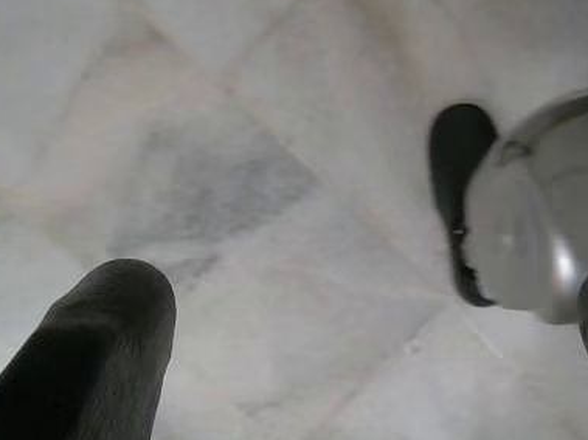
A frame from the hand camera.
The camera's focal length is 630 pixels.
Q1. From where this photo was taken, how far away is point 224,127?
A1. Approx. 59.7 cm

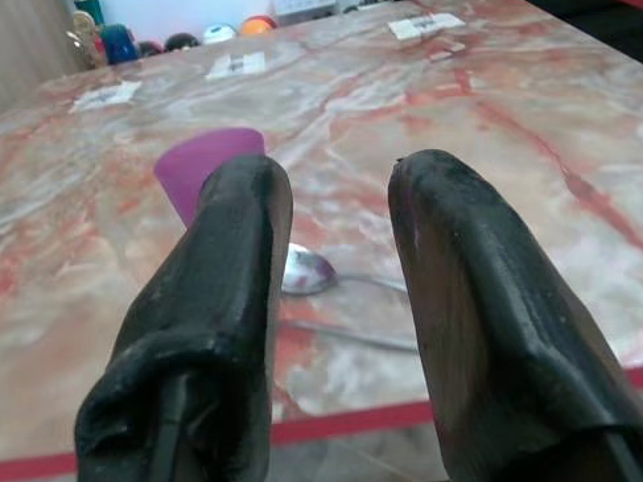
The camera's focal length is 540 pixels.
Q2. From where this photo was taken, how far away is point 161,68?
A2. Approx. 91.6 cm

